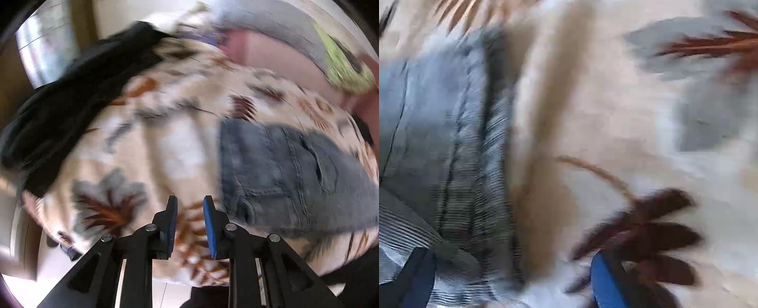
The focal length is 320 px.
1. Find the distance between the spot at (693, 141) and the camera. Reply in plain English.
Looking through the camera, the spot at (693, 141) is about 14 cm away.
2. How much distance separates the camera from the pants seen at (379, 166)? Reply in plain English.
In this image, the depth of the pants seen at (379, 166) is roughly 16 cm.
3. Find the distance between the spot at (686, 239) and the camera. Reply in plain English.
The depth at the spot at (686, 239) is 13 cm.
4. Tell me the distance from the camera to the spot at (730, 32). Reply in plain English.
The depth of the spot at (730, 32) is 16 cm.
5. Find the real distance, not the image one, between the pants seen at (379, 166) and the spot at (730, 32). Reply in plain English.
The distance of the pants seen at (379, 166) from the spot at (730, 32) is about 22 cm.
